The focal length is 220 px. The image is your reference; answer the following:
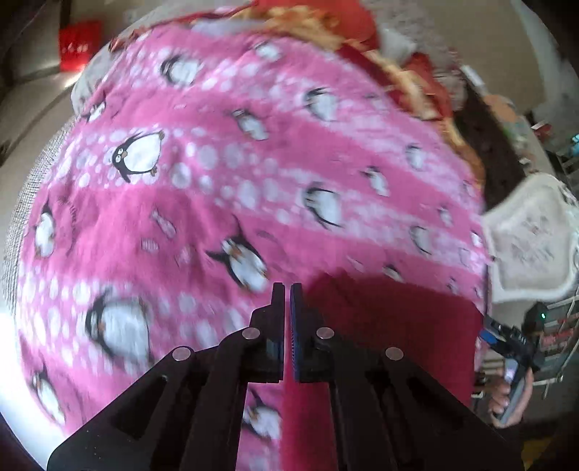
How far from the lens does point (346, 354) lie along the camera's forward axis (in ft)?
0.21

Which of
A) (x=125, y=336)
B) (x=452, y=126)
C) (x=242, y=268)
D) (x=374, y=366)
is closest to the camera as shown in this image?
(x=374, y=366)

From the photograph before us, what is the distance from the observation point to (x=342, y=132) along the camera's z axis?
10.48 inches

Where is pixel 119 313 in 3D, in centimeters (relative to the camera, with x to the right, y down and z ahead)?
(-10.8, 4.9, 10.9)

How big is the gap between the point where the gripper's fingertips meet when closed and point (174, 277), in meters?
0.08

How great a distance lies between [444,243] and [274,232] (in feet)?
1.09

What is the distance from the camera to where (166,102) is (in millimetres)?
170

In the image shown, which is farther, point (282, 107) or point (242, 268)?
point (282, 107)

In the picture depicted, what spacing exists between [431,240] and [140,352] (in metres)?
0.41

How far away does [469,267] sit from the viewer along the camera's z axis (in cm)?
39.1

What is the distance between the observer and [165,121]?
15.9 centimetres

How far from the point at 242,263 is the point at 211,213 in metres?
0.05

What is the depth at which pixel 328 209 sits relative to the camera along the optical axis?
232 mm

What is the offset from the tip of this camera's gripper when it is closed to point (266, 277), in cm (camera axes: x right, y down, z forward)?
(-1.6, -0.2, 4.9)

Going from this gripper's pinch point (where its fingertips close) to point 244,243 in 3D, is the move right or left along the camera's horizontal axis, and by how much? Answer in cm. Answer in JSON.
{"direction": "left", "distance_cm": 3.3}

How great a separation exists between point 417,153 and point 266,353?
0.39 meters

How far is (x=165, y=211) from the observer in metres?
0.14

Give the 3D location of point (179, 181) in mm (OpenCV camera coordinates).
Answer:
(-82, -43, 154)

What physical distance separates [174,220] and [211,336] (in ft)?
0.29

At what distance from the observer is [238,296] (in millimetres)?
162

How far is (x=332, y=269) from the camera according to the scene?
0.22 m

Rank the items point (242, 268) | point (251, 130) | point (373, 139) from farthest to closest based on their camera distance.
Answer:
point (373, 139), point (251, 130), point (242, 268)

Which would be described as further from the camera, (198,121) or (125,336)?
(198,121)

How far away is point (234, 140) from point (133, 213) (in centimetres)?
10.8

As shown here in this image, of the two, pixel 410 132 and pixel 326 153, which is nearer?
pixel 326 153

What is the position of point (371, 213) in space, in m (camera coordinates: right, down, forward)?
(0.108, -0.030, 0.267)

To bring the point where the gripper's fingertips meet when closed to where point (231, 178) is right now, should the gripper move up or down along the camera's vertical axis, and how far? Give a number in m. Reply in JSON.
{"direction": "up", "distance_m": 0.084}
